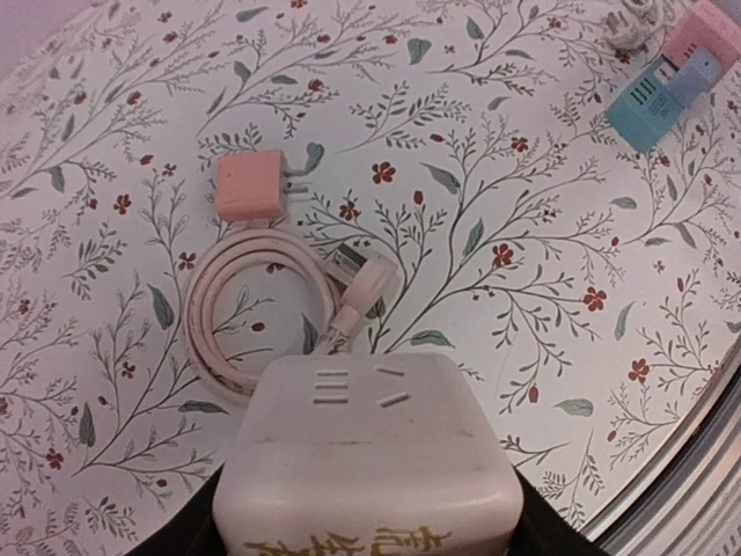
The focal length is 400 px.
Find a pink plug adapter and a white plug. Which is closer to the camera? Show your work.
Pink plug adapter: pixel (249, 187), depth ≈ 23.0 cm
White plug: pixel (368, 282), depth ≈ 20.8 cm
Compare the depths: 20.8 < 23.0
Closer: white plug
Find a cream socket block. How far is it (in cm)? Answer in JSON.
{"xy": [371, 458], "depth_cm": 6.4}
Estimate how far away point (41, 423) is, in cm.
22.1
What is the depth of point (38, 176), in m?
0.269
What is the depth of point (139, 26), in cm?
30.7
